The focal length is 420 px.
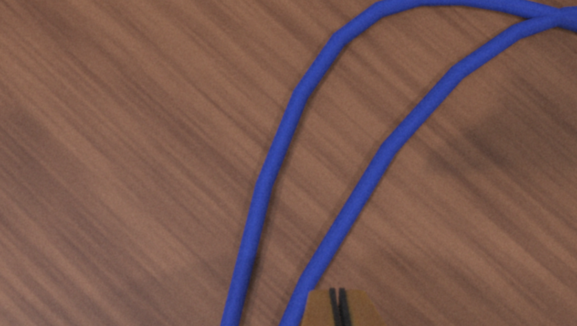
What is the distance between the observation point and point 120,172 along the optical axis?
0.139 metres

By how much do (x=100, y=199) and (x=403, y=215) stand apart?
101 millimetres

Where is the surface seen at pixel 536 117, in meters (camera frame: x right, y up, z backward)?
(0.088, 0.016, -0.148)

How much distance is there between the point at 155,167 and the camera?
0.459ft

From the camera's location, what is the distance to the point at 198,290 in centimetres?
13.4

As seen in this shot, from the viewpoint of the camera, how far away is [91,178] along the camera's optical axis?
5.45 inches

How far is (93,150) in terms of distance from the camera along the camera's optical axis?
0.458 feet

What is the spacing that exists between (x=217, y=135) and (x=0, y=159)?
0.237 feet

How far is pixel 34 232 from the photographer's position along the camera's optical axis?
0.443 feet

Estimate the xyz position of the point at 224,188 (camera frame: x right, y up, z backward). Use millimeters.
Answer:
(-21, -9, -140)

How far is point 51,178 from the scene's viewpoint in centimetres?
13.8

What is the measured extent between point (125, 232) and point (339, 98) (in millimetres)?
85

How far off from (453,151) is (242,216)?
3.01 inches

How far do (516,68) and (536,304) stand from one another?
8.2 centimetres

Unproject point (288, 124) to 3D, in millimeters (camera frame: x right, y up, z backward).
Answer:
(0, 13, -138)

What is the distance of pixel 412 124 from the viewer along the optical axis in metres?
0.140

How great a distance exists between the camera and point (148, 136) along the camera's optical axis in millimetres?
141

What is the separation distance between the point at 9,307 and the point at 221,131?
3.43 inches
